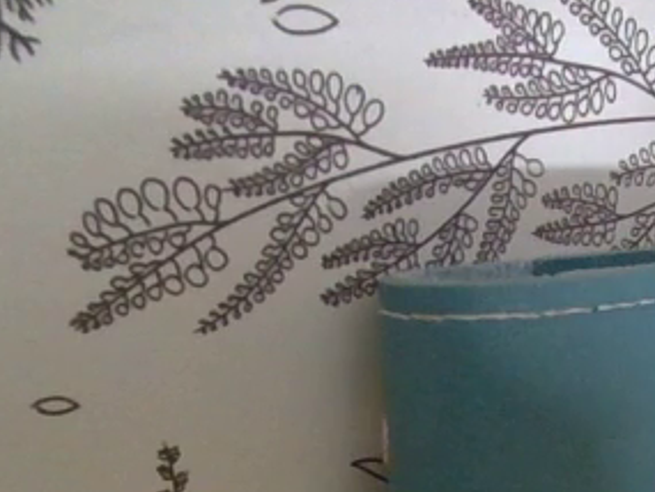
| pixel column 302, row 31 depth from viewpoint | 0.08 metres. |
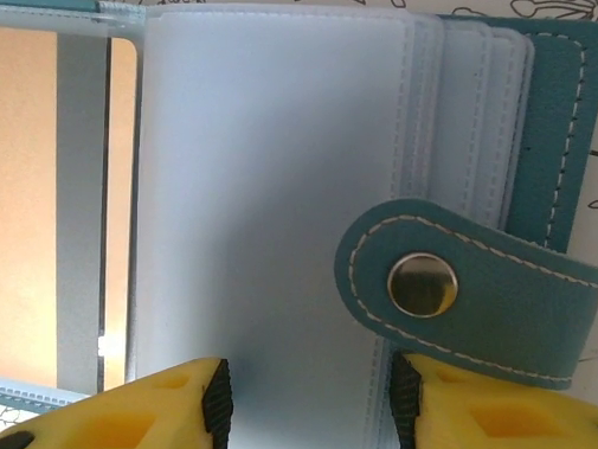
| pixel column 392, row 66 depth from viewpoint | 0.07 metres. |
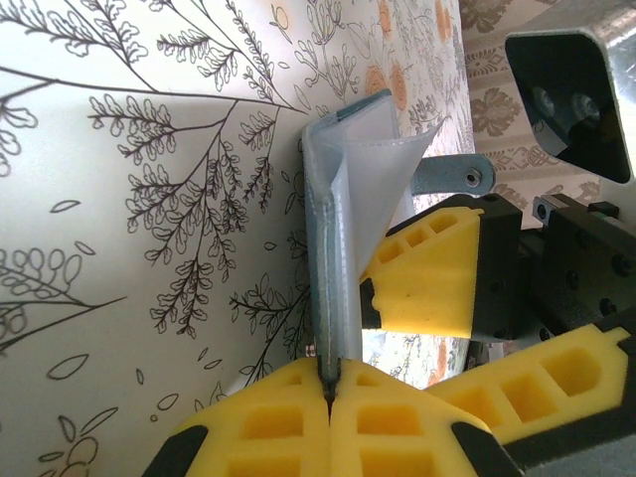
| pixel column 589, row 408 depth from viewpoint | 0.08 metres. |
